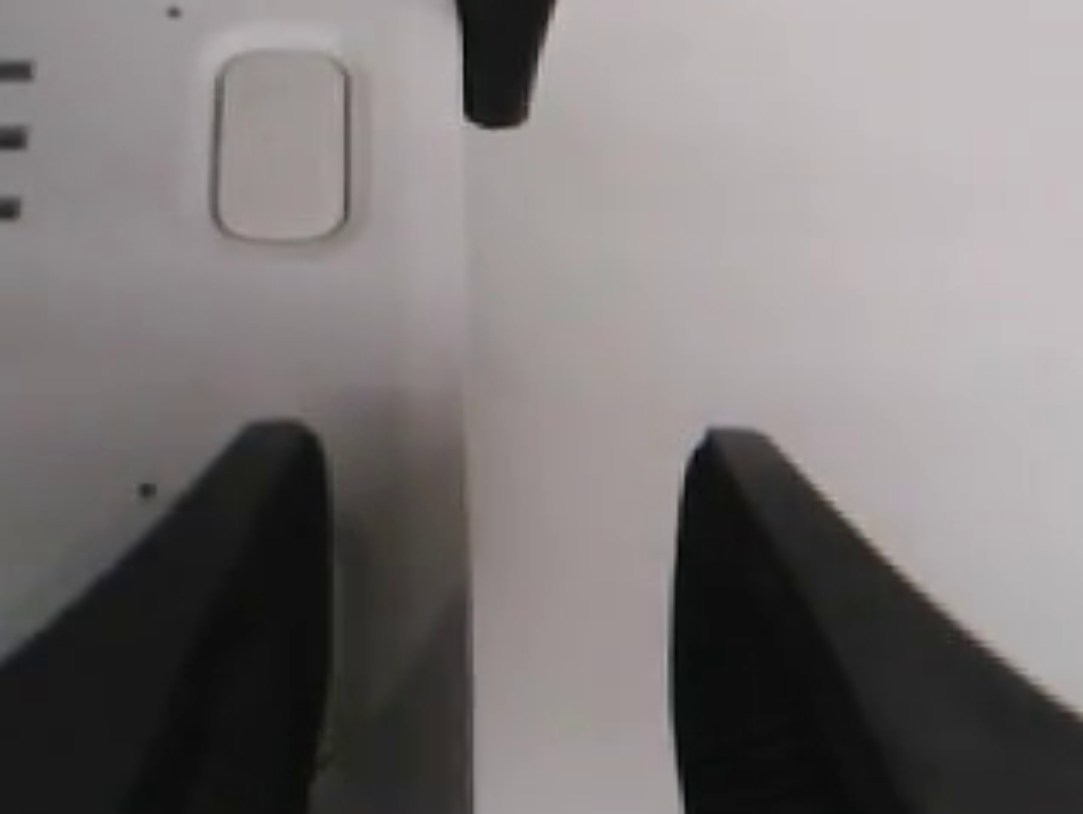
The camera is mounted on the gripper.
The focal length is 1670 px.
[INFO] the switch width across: 1.2 centimeters
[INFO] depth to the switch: 14.8 centimeters
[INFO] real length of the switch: 1.8 centimeters
